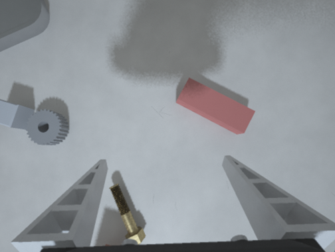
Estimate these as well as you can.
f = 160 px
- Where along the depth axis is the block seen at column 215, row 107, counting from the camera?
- Relative to the camera, the block seen at column 215, row 107 sits at a depth of 19.1 centimetres.
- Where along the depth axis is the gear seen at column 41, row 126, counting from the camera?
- Relative to the camera, the gear seen at column 41, row 126 sits at a depth of 17.5 centimetres.
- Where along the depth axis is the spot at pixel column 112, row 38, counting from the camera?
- Relative to the camera, the spot at pixel column 112, row 38 sits at a depth of 21.1 centimetres.
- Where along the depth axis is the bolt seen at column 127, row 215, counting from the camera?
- Relative to the camera, the bolt seen at column 127, row 215 sits at a depth of 16.8 centimetres.
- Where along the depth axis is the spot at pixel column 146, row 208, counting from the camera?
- Relative to the camera, the spot at pixel column 146, row 208 sits at a depth of 18.4 centimetres.
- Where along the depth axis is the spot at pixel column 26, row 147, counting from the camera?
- Relative to the camera, the spot at pixel column 26, row 147 sits at a depth of 18.2 centimetres.
